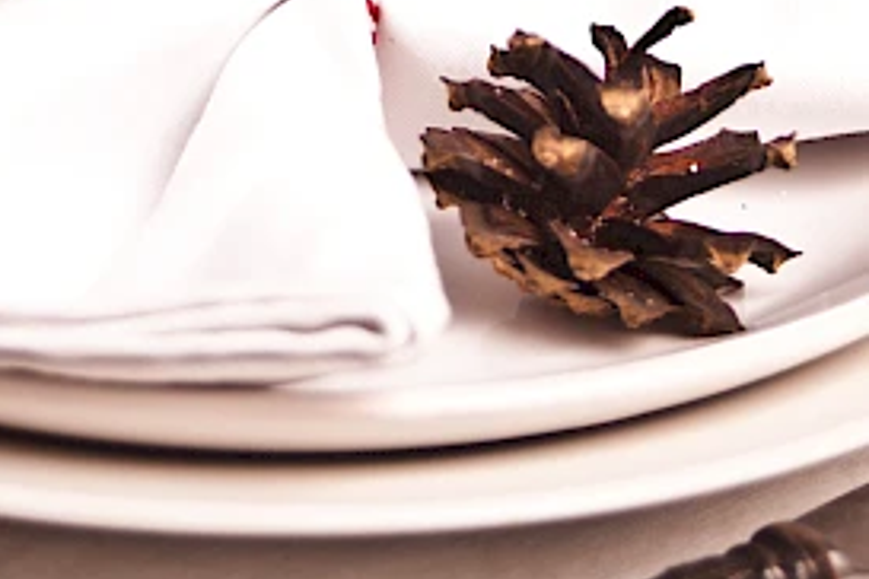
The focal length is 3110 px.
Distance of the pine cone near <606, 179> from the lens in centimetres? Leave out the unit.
38.5
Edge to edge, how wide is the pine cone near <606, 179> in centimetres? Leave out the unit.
4.6
